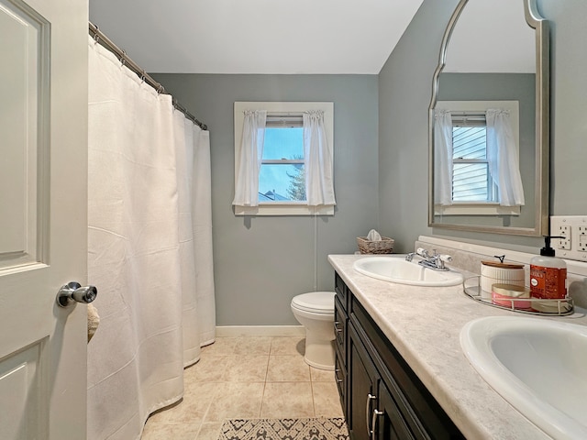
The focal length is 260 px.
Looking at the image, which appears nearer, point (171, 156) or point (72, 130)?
point (72, 130)

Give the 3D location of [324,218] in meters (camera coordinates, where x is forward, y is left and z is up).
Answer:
(2.36, -0.28, 0.01)

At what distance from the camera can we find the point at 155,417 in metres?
1.45

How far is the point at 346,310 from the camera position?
51.2 inches

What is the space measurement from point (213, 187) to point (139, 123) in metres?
1.00

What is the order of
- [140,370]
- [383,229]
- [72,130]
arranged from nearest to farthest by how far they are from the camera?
[72,130] → [140,370] → [383,229]

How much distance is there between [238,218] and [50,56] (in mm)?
1785

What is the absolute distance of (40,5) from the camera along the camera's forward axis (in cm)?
58

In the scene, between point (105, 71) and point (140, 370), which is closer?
point (105, 71)

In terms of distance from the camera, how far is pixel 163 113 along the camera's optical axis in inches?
61.6

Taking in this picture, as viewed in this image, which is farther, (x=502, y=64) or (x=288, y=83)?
(x=288, y=83)

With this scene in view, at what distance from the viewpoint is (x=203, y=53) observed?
81.1 inches

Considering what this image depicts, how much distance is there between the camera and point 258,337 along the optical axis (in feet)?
7.64

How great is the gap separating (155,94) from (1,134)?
1.18 meters

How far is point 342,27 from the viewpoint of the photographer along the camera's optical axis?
5.82 ft

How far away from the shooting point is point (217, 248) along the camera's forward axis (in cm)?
236

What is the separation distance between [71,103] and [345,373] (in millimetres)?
1495

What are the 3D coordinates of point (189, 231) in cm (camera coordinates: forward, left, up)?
(191, 78, -9)

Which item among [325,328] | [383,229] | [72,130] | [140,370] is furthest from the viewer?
[383,229]

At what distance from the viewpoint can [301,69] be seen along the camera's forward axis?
226 centimetres

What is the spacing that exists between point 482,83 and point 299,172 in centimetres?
150

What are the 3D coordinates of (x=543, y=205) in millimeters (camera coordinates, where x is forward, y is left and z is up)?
(843, -826, 47)

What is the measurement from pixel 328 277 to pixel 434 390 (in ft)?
6.38
